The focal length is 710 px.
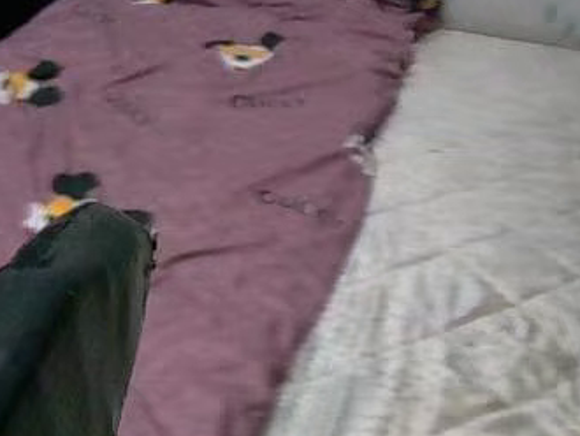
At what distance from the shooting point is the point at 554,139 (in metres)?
1.001

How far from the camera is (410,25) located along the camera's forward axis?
48.51 inches

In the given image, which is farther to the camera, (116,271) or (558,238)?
(558,238)

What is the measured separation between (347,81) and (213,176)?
308 mm

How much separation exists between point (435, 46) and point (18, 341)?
4.201 ft

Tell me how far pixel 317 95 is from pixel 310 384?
1.649ft

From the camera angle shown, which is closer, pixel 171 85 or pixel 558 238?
pixel 558 238

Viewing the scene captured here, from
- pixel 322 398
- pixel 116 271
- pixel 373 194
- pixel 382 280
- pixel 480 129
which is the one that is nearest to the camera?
pixel 116 271

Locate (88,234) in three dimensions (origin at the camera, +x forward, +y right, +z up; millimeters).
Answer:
(87, -24, -2)

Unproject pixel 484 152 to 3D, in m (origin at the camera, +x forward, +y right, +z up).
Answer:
(0.955, 0.261, 0.088)

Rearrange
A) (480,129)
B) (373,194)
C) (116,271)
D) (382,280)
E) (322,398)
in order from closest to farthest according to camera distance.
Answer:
(116,271)
(322,398)
(382,280)
(373,194)
(480,129)

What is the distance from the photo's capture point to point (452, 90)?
112.4 centimetres

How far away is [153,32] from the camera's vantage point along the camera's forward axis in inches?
45.85

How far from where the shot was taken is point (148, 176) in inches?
32.78

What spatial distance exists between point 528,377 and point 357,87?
533 mm

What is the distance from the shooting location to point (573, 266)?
75.9cm

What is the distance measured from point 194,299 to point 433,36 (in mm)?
853

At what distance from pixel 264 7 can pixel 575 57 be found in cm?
56.4

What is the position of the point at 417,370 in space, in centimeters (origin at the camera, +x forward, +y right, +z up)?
(62.5, 11.2, -13.2)

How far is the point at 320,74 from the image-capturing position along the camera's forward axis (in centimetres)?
105.4

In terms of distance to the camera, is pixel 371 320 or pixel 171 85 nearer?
pixel 371 320

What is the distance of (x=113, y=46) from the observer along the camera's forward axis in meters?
1.115

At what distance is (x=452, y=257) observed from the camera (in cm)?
76.2
